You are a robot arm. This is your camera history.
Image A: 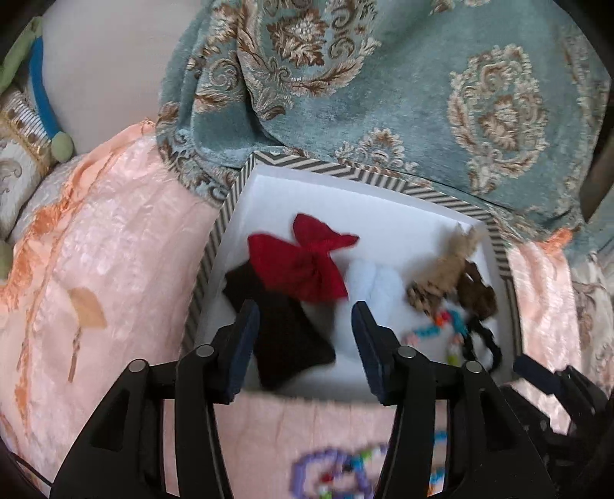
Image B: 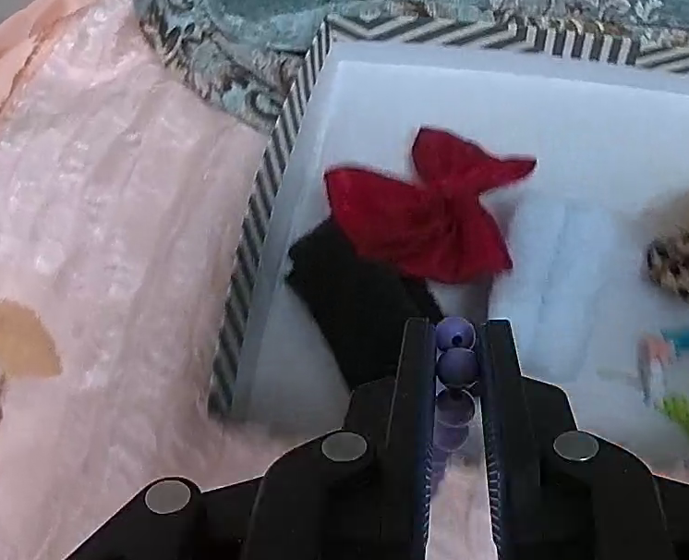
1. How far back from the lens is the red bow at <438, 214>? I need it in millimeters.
235
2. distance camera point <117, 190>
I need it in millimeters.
305
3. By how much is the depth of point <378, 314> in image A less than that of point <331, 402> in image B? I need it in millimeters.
73
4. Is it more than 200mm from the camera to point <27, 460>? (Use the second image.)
Yes
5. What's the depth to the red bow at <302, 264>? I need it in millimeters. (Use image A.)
179
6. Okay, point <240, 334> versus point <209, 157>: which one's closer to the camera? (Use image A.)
point <240, 334>
